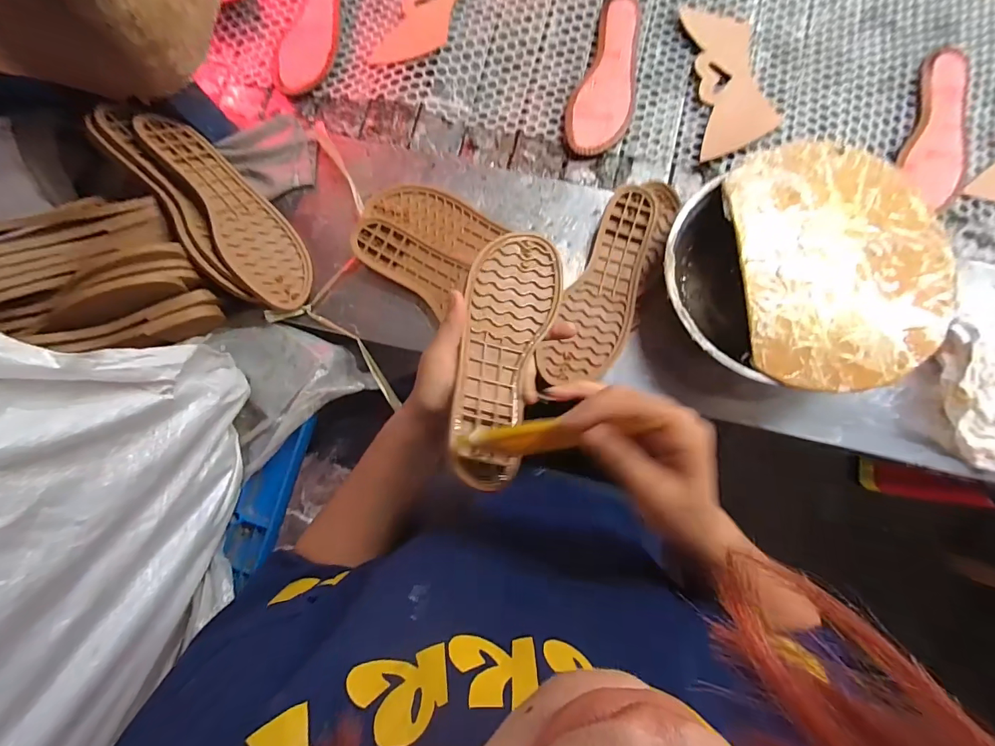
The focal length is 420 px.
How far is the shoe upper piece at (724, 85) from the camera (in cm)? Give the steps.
Endpoints: (690, 7), (712, 161)
Physical span ≈ 19.5 cm
Span in pixels = √((712 - 690)² + (161 - 7)²) = 156 px
Depth = focal length · physical span / span in pixels = 420 · 19.5 / 156 = 52.5 cm
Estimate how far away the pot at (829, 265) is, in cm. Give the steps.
Endpoints: (664, 265), (955, 265)
Physical span ≈ 30.6 cm
Span in pixels = 955 - 664 = 291 px
Depth = focal length · physical span / span in pixels = 420 · 30.6 / 291 = 44.2 cm
